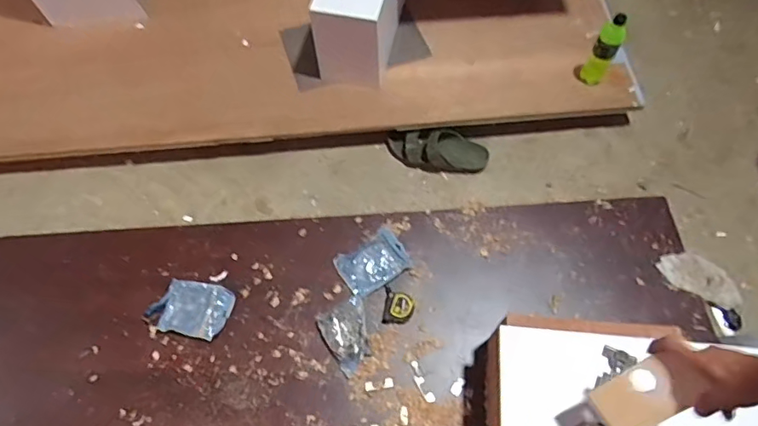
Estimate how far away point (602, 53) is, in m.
1.328
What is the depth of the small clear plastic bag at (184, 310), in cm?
126.0
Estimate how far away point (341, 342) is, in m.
1.193
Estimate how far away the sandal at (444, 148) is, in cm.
143.4
